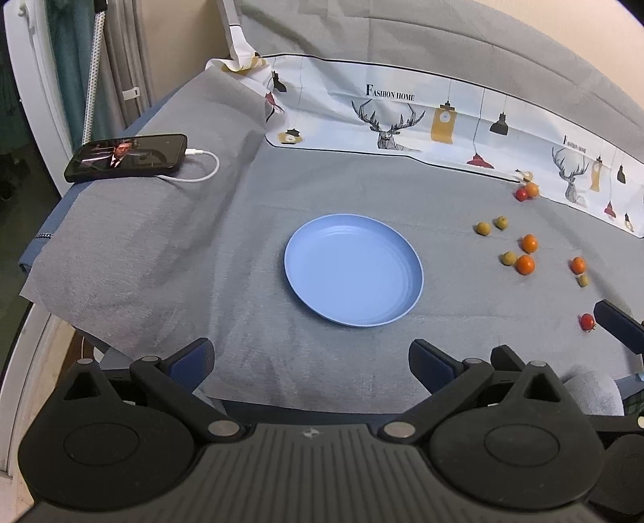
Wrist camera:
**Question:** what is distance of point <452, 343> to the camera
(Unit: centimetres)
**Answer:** Approx. 36.6 cm.

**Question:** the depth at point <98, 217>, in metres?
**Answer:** Approx. 0.244 m.

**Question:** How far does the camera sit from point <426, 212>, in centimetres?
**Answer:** Approx. 52.4 cm.

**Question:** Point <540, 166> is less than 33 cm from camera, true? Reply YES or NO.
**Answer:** NO.

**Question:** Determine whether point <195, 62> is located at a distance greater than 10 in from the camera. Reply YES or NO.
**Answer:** YES.

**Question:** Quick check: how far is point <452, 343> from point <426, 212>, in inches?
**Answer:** Approx. 10.3 in.

